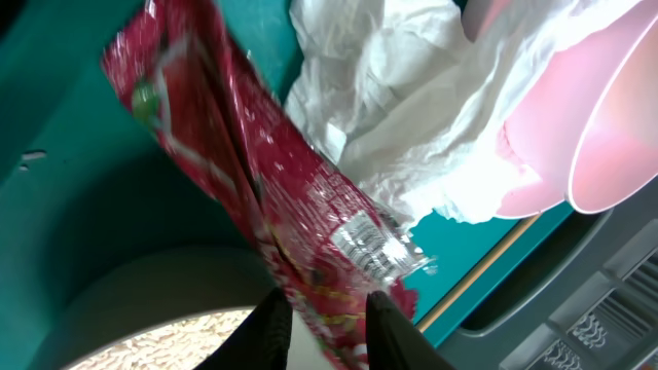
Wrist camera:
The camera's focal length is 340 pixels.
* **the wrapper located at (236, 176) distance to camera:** 82 millimeters
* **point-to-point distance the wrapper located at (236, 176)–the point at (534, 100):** 133 millimeters
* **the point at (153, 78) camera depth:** 89 millimeters
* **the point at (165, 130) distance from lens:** 89 millimeters
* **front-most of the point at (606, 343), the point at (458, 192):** the point at (458, 192)
